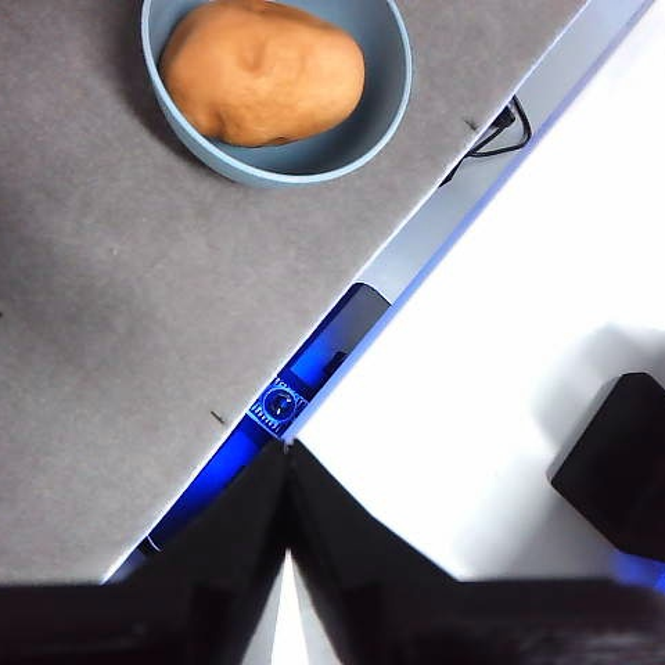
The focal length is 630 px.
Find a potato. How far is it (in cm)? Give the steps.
Position in the image: (258, 72)
Edge pixels: (161, 73), (363, 73)
Size in pixels = 363 - 161 = 202 px
True size ≈ 8.9 cm
Depth = focal length · true size / size in pixels = 630 · 8.9 / 202 = 27.8 cm
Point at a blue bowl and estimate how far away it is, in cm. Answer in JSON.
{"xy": [329, 155], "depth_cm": 30.8}
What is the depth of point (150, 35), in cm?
27.1
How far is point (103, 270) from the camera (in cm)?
29.3
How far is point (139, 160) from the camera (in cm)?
30.4
